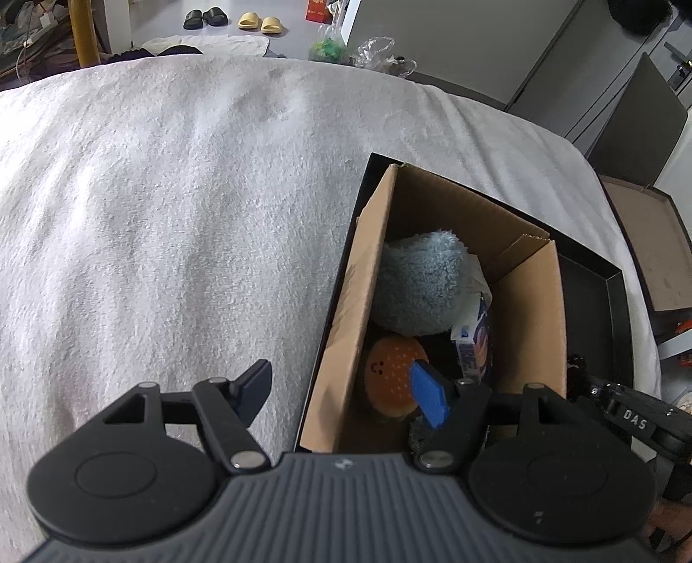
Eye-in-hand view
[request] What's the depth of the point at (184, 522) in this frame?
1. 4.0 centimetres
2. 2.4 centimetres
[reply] 1
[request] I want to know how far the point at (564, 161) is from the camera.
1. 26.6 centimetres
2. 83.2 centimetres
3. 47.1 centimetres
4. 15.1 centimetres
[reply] 3
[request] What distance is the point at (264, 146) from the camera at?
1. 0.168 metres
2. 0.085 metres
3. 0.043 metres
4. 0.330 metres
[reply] 4
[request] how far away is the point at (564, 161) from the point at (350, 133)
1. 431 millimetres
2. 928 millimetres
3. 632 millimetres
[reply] 1
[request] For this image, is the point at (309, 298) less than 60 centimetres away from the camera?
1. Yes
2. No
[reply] 1
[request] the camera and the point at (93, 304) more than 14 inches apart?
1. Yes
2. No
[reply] 2
